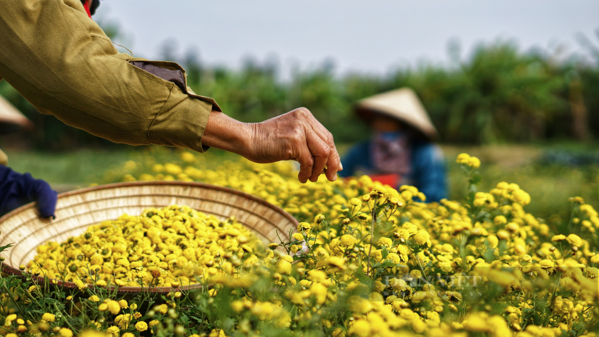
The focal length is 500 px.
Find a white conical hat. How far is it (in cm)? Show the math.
Location: (401, 109)
Opposite edges: (363, 98), (438, 133)
Size in the image = sqrt((438 - 363)^2 + (133 - 98)^2) = 83 px
Physical size: about 41.1 cm
Depth = focal length * physical size / size in the image = 500 * 41.1 / 83 = 247.6 cm
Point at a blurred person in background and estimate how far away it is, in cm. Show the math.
Location: (398, 145)
Opposite edges: (368, 97), (434, 200)
Size in the image = sqrt((434 - 368)^2 + (200 - 97)^2) = 122 px
Physical size: about 59.9 cm
Depth = focal length * physical size / size in the image = 500 * 59.9 / 122 = 245.5 cm
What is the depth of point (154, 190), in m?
1.338
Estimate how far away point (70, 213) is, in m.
1.257
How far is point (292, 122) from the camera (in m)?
1.042
